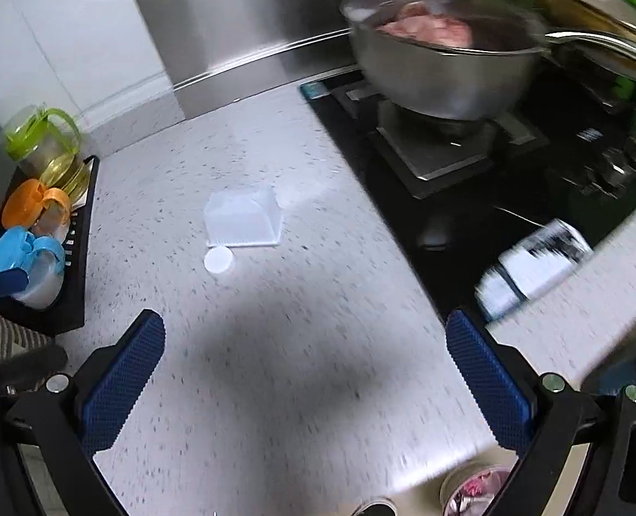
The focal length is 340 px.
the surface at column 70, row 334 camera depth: 315mm
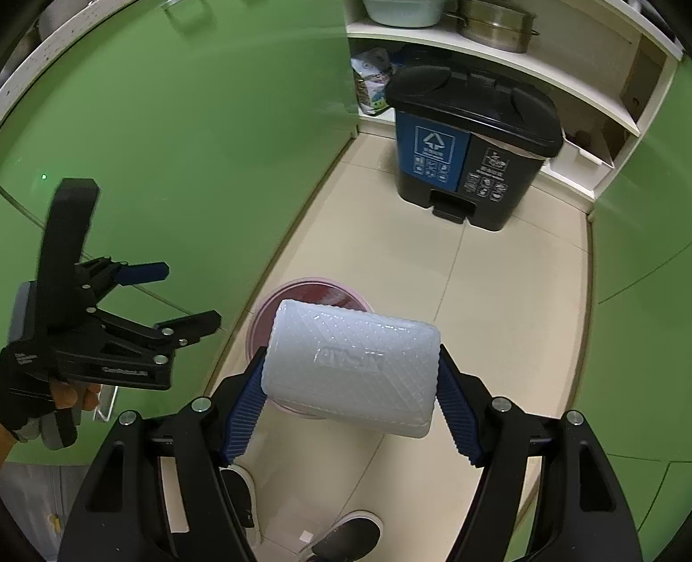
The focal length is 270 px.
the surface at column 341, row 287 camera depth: 396mm
